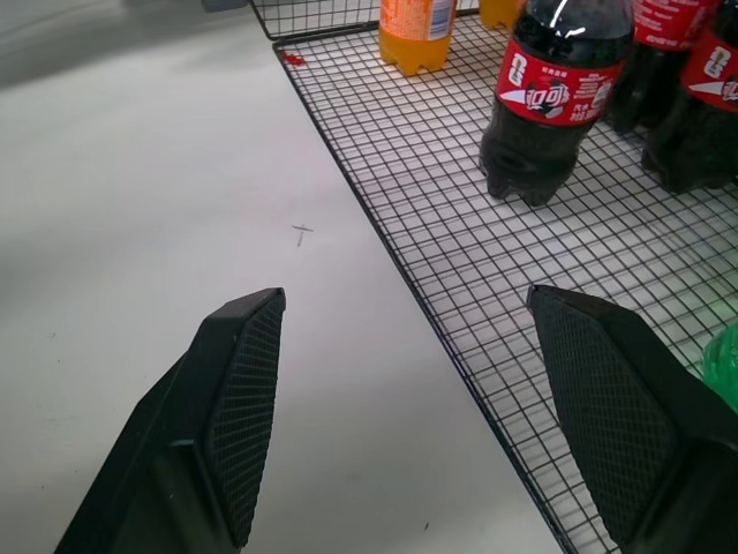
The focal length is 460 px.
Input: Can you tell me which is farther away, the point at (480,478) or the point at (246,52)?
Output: The point at (246,52)
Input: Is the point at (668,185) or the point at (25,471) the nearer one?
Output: The point at (25,471)
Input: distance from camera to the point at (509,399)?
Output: Roughly 21.2 centimeters
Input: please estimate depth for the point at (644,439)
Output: Roughly 6.3 centimeters
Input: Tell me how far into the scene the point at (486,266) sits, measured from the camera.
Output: Roughly 26.2 centimeters
